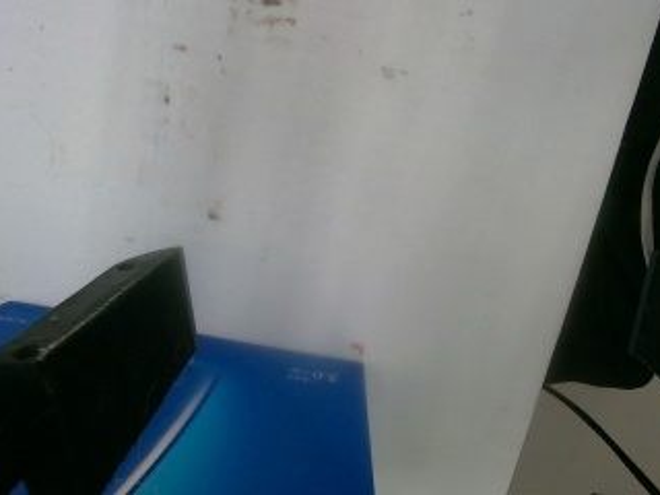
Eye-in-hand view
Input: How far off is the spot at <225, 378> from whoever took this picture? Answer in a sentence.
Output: The z-distance from the camera to the spot at <225, 378> is 27.4 cm.
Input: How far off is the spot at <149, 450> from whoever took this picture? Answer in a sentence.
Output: The z-distance from the camera to the spot at <149, 450> is 20.6 cm.
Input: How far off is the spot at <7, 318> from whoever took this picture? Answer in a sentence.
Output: The z-distance from the camera to the spot at <7, 318> is 29.2 cm.
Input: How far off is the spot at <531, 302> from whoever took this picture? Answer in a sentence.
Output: The z-distance from the camera to the spot at <531, 302> is 31.3 cm.
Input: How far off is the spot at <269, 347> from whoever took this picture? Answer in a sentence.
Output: The z-distance from the camera to the spot at <269, 347> is 32.2 cm.
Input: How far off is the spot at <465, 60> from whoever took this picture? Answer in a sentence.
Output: The z-distance from the camera to the spot at <465, 60> is 27.4 cm.
